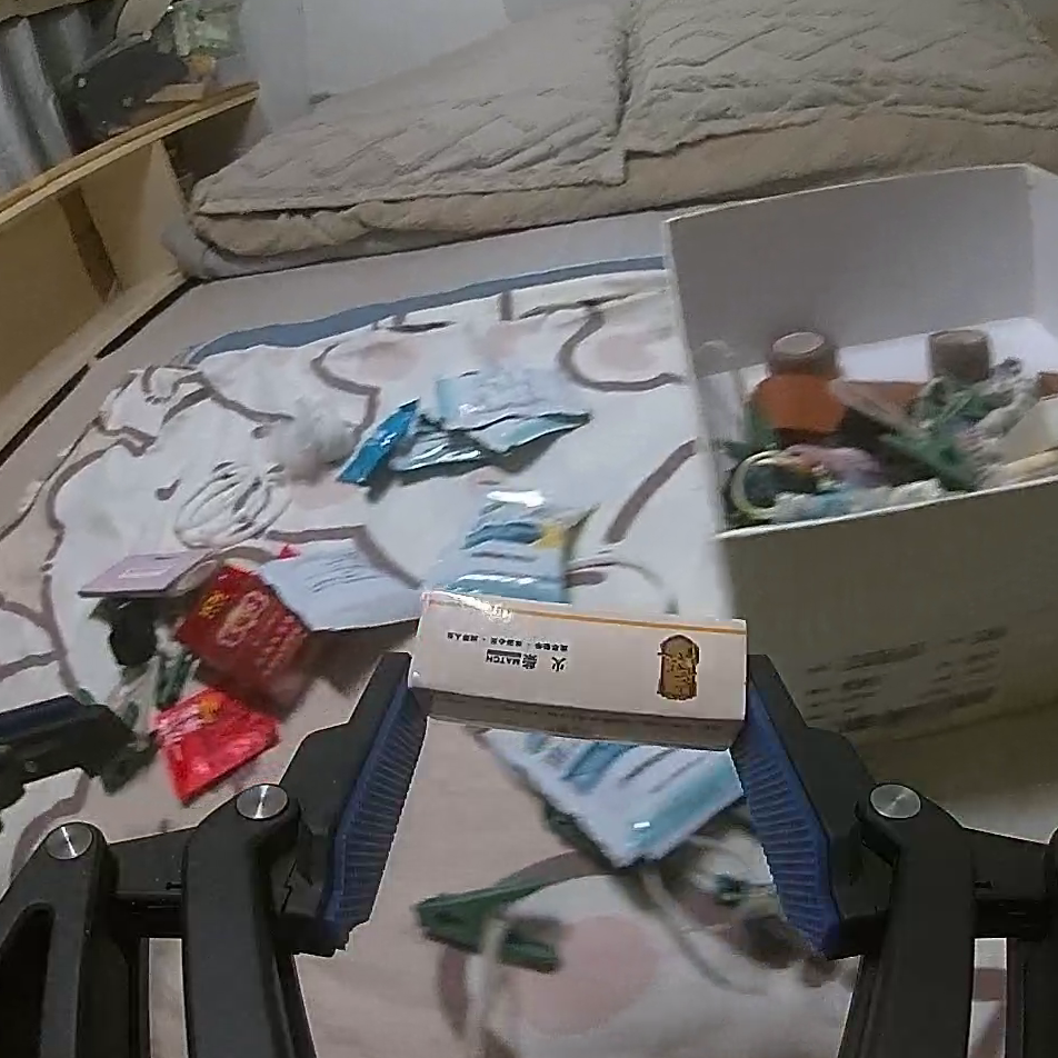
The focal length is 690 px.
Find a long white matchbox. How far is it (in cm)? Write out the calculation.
Pixel: (578, 670)
Edges: (410, 653), (745, 689)
Span in the image = √((745 - 410)² + (689 - 653)²) = 337 px
True span ≈ 5.4 cm
Distance = focal length · true span / span in the image = 690 · 5.4 / 337 = 11.1 cm
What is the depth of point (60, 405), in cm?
76.2
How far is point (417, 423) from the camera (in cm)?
45.5
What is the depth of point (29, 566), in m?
0.447
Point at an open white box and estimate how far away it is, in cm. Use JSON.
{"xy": [1017, 619], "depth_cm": 18.0}
